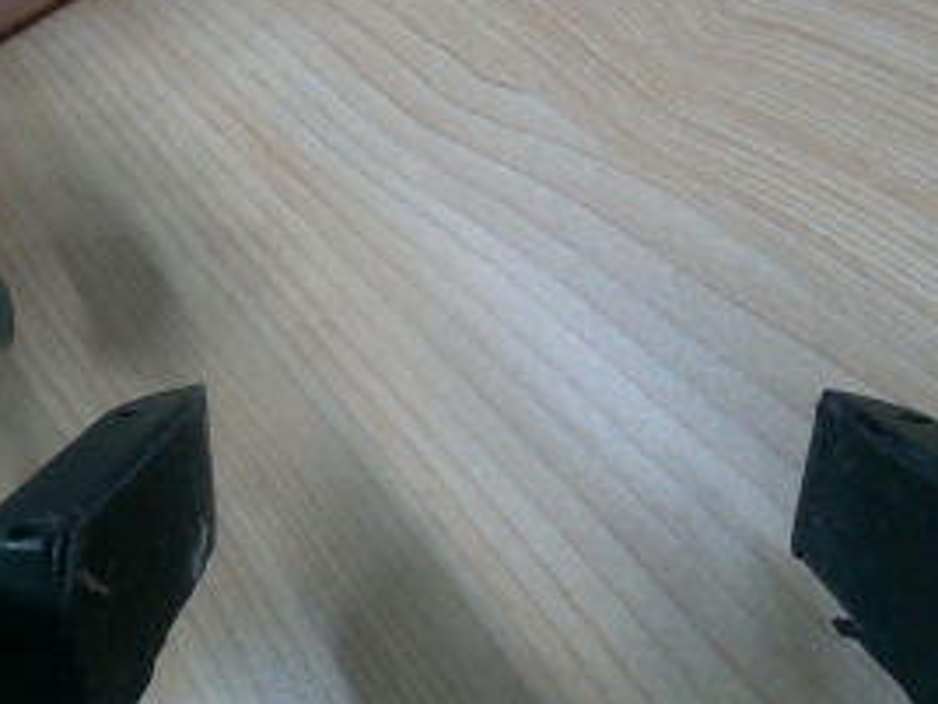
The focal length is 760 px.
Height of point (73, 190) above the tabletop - 0 centimetres
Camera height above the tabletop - 12 centimetres
